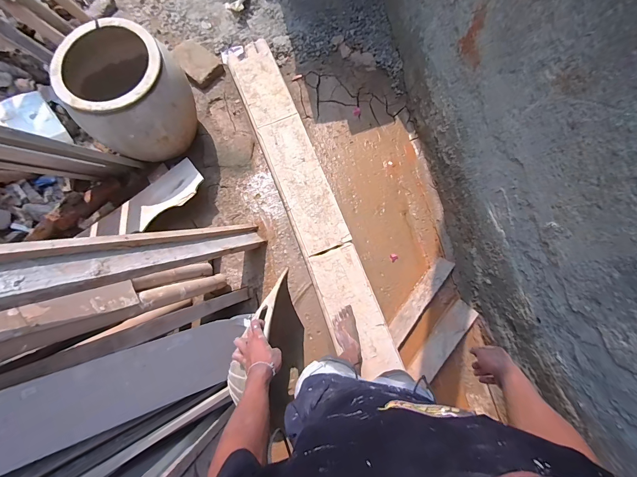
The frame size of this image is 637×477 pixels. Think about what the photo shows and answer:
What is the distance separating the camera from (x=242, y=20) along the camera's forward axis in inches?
73.45

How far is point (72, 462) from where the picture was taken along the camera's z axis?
2.483ft

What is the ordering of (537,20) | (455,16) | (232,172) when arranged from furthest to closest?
1. (232,172)
2. (455,16)
3. (537,20)

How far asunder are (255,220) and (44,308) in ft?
3.341

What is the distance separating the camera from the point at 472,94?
129.0cm

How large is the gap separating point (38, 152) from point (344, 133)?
1.380 metres

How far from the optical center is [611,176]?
31.40 inches

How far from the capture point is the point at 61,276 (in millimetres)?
659

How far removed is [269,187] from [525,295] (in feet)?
4.238

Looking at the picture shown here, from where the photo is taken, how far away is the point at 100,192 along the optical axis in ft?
5.029

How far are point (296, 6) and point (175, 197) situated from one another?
131.2 centimetres

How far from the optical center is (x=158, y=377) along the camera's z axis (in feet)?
3.315

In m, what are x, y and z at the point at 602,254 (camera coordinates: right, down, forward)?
(0.792, 0.044, 0.875)

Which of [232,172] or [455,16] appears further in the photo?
[232,172]

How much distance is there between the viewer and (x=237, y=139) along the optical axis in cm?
175.5

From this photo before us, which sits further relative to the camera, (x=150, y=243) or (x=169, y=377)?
(x=169, y=377)

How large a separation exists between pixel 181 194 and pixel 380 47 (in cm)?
142.5

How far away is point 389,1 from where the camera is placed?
174.9cm

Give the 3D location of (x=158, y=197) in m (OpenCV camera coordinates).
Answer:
(-0.795, -0.206, 1.552)

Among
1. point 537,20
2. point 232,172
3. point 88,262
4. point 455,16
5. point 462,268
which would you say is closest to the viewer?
point 88,262

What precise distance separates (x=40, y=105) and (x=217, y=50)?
943mm

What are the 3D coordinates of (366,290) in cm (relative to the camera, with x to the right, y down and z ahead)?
(22.6, 24.7, 147.3)

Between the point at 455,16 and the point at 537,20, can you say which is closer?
the point at 537,20
